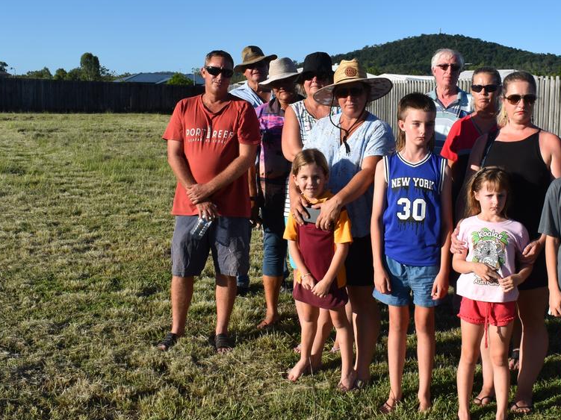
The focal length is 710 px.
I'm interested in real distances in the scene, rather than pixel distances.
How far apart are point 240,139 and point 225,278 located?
93 centimetres

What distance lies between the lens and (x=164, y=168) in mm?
13907

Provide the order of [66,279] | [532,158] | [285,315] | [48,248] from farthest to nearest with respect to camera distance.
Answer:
[48,248], [66,279], [285,315], [532,158]

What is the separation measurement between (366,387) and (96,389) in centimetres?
147

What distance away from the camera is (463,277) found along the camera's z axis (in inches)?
132

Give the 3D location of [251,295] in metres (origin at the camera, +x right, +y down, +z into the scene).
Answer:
(-0.23, 0.71, 5.86)

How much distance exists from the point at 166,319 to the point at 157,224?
370 centimetres

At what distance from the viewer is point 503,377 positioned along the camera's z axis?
332cm

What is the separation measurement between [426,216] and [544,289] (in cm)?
73

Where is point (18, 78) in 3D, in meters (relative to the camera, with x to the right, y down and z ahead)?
(-10.93, -5.53, 30.83)

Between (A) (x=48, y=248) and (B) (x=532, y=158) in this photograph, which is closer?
(B) (x=532, y=158)

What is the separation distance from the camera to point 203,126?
4.59 meters

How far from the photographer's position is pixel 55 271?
260 inches

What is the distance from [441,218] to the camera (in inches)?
137

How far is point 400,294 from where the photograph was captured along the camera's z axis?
357cm

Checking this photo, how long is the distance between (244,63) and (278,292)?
193cm

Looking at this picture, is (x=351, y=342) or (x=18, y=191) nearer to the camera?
(x=351, y=342)

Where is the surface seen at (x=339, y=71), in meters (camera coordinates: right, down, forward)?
(0.33, -0.79, 3.98)

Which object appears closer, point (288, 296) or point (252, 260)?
point (288, 296)

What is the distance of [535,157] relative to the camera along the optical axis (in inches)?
133

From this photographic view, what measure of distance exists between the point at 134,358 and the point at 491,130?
256 centimetres

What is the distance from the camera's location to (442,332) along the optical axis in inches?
195

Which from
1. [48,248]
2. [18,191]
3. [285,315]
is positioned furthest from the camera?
[18,191]
